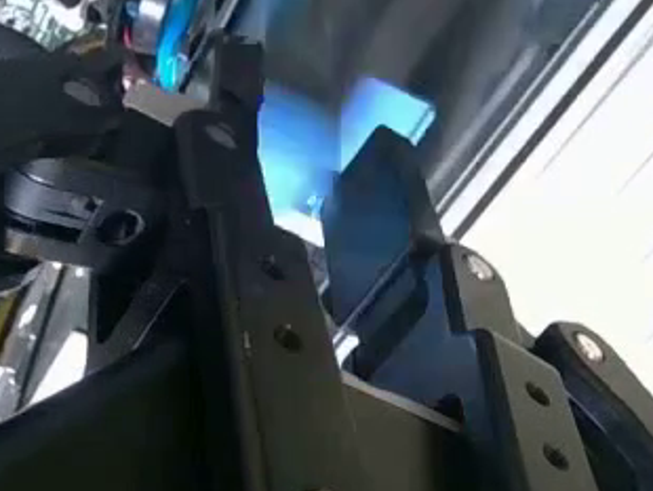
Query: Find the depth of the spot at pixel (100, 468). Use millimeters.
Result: ~69 mm
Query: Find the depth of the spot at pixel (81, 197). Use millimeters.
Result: ~100 mm
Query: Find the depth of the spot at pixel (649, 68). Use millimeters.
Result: ~368 mm
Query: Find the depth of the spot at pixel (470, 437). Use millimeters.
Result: ~94 mm
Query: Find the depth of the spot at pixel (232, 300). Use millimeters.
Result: ~82 mm
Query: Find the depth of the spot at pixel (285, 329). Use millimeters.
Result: ~83 mm
